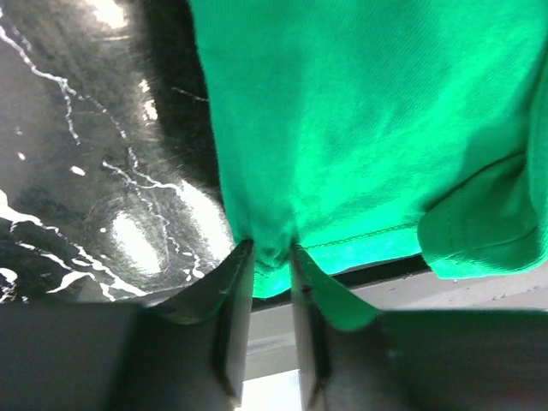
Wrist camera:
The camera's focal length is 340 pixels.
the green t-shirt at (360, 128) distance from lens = 4.0 in
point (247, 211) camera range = 4.9 in
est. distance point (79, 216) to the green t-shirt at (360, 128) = 4.1 in
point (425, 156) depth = 4.7 in
